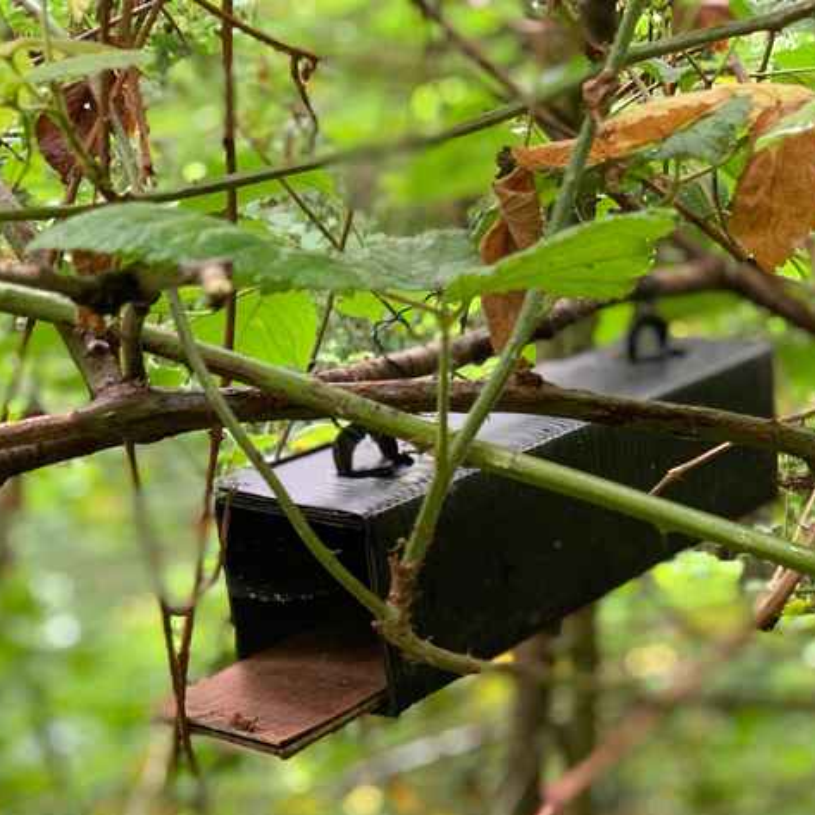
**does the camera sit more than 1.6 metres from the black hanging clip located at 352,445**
no

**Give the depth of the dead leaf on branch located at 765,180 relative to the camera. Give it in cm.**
Estimated at 68.2 centimetres.

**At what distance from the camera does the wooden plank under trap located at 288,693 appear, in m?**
0.752 metres or so.

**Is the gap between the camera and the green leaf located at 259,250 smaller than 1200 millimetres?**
yes

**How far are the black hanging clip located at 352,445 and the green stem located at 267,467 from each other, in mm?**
It comes to 138 millimetres.

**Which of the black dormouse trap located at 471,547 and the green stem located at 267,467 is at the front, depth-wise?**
I'd say the green stem.

